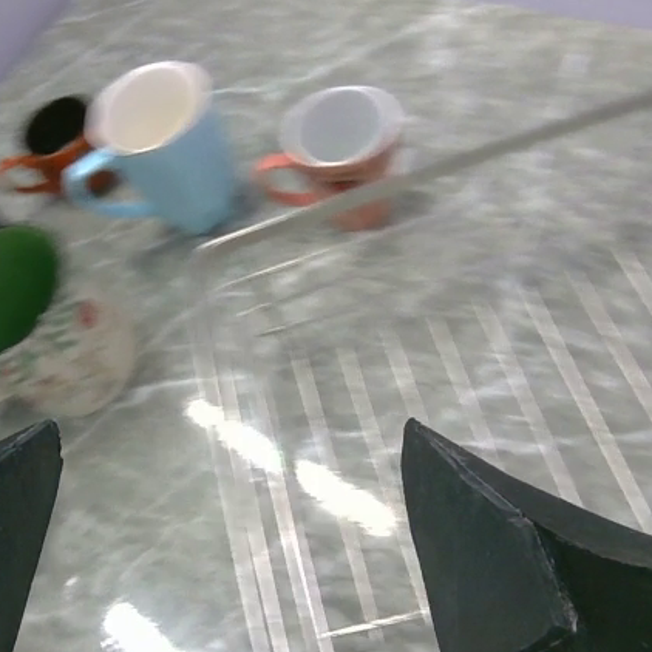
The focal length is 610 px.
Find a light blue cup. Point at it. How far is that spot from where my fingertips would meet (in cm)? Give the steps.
Where the fingertips would meet: at (226, 438), depth ≈ 14.9 cm
Light blue cup: at (152, 122), depth ≈ 43.6 cm
Ahead = object depth − fingertip depth = 43.6 − 14.9 = 28.7 cm
Right of the fingertips ≈ -6.4 cm
Down from the fingertips ≈ -19.1 cm
Distance = √(ahead² + right² + down²) = √(28.7² + (-6.4)² + (-19.1)²) = 35.1 cm
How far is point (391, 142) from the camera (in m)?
0.386
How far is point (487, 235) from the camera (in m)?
0.429
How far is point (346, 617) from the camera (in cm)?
35.3
